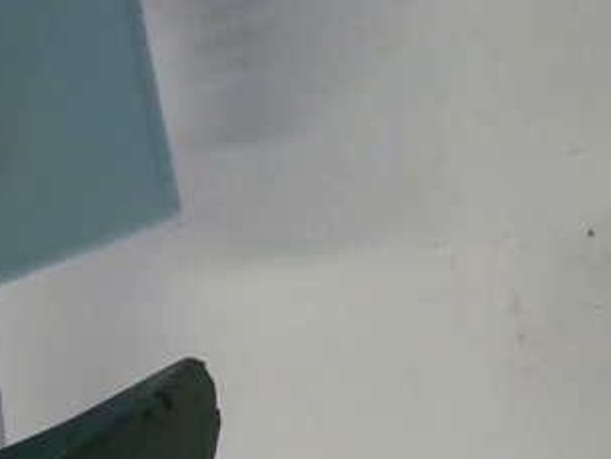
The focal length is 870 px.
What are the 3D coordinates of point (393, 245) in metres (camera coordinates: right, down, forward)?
(0.047, 0.009, 0.453)

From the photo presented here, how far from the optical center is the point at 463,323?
16.53 inches

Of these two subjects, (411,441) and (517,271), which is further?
(411,441)

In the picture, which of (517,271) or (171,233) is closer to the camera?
(517,271)

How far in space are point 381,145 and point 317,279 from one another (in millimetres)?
90

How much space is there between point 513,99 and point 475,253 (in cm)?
7.6

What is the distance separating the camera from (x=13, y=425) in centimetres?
80.0

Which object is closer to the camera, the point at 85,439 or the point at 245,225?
the point at 85,439

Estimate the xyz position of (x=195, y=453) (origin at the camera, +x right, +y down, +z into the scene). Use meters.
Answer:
(-0.017, 0.036, 0.143)

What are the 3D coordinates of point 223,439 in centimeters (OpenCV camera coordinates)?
(-5.1, 13.7, 57.3)

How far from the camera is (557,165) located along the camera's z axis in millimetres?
377

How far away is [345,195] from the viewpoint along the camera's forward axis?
479 mm

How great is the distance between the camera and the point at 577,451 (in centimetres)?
37.3

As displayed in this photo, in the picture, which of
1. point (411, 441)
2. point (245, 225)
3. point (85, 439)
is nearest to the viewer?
point (85, 439)

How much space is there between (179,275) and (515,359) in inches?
10.71

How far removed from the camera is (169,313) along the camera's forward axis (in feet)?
2.001

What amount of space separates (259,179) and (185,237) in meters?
0.085

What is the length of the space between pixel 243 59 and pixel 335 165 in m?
0.101

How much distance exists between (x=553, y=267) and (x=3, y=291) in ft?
1.832

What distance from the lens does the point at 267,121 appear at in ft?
1.720

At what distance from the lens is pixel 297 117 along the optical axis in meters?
0.504

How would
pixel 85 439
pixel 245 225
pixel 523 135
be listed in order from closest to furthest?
pixel 85 439 < pixel 523 135 < pixel 245 225

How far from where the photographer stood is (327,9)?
48.4 centimetres
